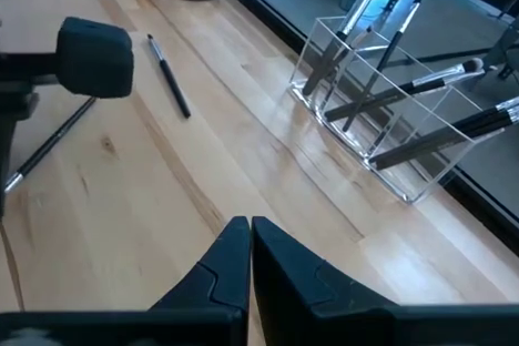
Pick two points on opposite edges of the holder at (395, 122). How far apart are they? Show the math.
Physical size ~ 17.9 cm
Opposite edges: (309, 36), (454, 166)
Apparent size = sqrt((454 - 309)**2 + (166 - 36)**2) = 195 px
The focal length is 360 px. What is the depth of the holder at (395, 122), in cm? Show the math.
Distance = focal length * physical size / apparent size = 360 * 17.9 / 195 = 33.0 cm
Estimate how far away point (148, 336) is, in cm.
3.4
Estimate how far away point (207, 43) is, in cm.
42.2
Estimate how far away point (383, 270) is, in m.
0.264
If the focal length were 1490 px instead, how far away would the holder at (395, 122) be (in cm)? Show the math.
Distance = focal length * physical size / apparent size = 1490 * 17.9 / 195 = 136.8 cm
